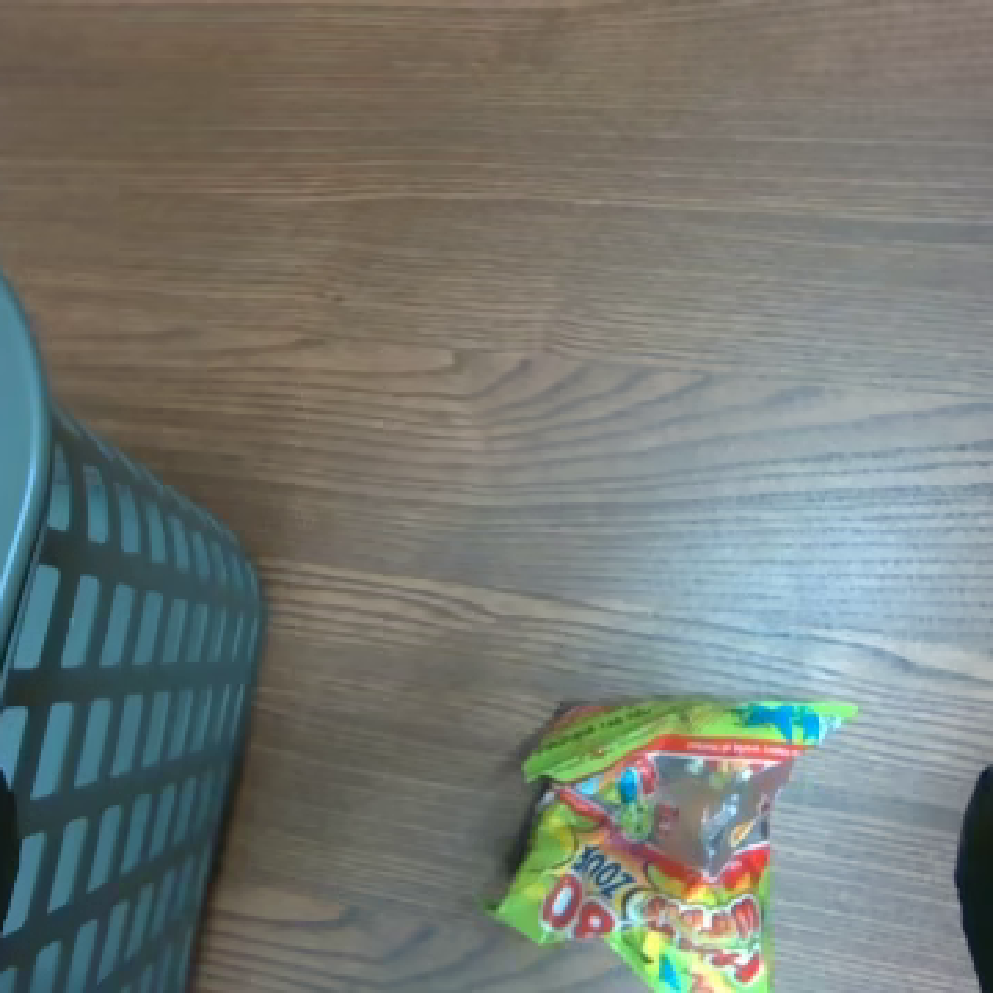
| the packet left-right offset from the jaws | 0.07 metres right |
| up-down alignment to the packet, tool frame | 0.24 metres down |
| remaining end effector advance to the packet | 0.20 metres |
